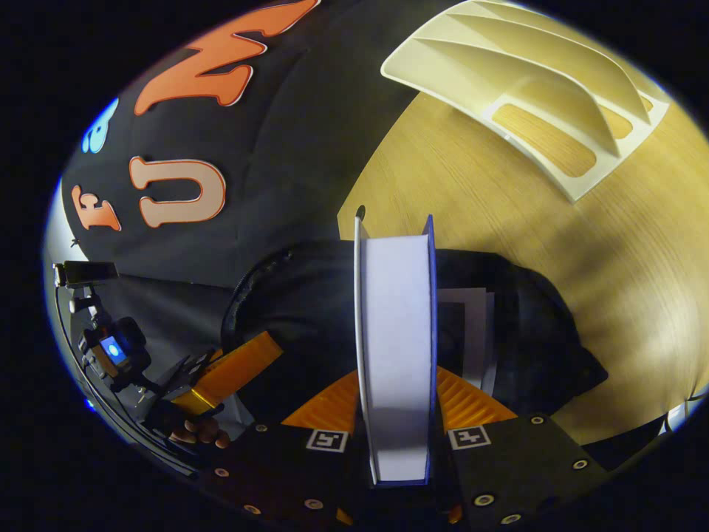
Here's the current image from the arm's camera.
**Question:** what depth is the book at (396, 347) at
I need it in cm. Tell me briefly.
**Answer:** The distance from the camera to the book at (396, 347) is 9.8 centimetres.

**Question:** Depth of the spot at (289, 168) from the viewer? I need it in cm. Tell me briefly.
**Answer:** The z-distance from the camera to the spot at (289, 168) is 56.2 centimetres.

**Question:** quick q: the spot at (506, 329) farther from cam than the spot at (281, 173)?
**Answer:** No

